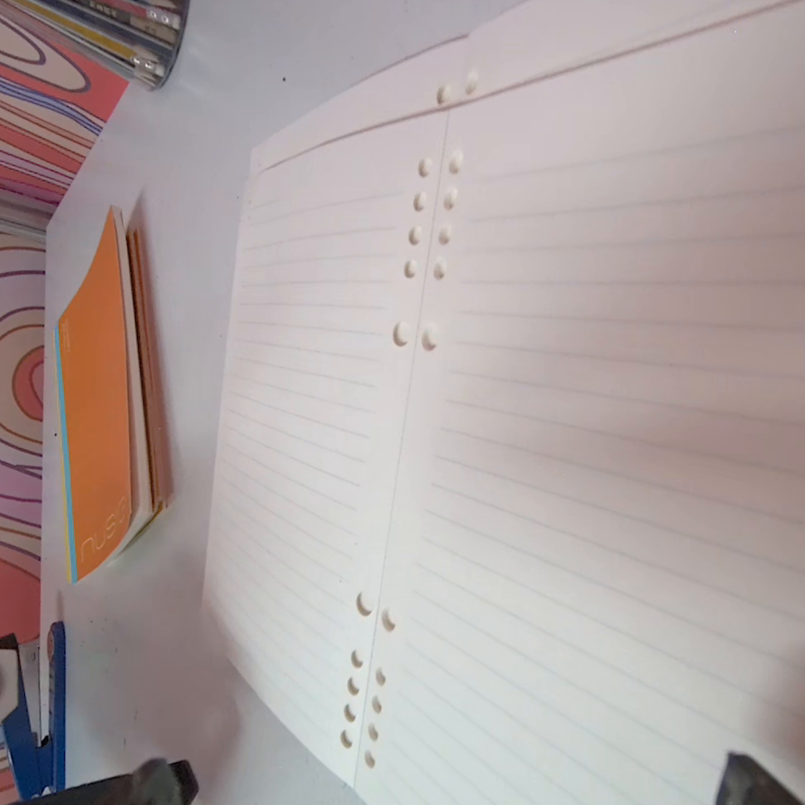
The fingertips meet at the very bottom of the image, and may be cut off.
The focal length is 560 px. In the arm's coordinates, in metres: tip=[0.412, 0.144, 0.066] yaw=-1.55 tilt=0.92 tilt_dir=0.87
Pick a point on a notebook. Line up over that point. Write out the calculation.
Notebook: at (723, 284)
Going straight down, the gripper lands at: (611, 719)
Offset right in the picture ≈ 0.030 m
Offset up in the picture ≈ 0.088 m
Picture right, in the arm's axes = (cos(yaw), sin(yaw)) = (cos(-1.55), sin(-1.55)) = (0.021, -1.000)
Picture up, in the arm's axes = (-sin(yaw), cos(yaw)) = (1.000, 0.021)
Move = offset right × picture right + offset up × picture up = 0.030 × (0.021, -1.000) + 0.088 × (1.000, 0.021) = (0.089, -0.028) m
New position = tip + move = (0.412, 0.144) + (0.089, -0.028) = (0.501, 0.116) m
Distance to move = √(0.089² + (-0.028)²) = 0.093 m
Lined up to begin with (within 0.02 m)? 0.093 ≥ 0.02, so no
